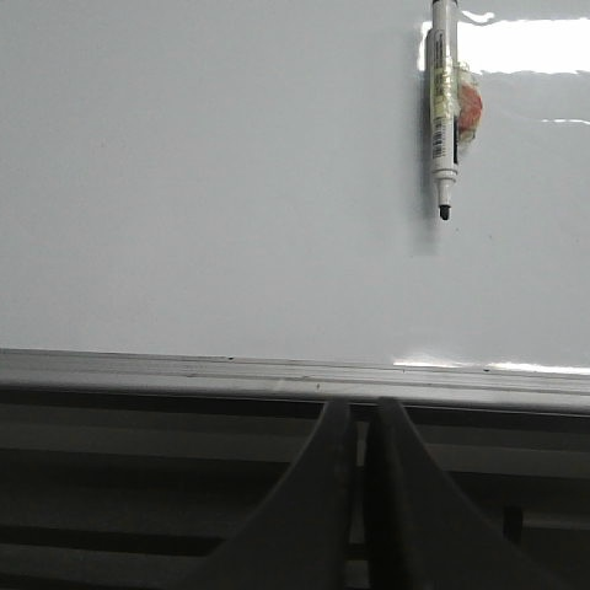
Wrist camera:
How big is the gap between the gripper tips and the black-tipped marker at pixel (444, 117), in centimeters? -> 24.9
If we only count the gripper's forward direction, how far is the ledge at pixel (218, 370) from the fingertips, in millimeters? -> 184
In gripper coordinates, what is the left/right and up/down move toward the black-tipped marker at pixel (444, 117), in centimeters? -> right by 4.7, then up by 3.4
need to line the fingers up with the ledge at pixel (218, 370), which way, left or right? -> left
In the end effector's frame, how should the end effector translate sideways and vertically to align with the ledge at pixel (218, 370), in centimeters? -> left by 7.4, then down by 8.9
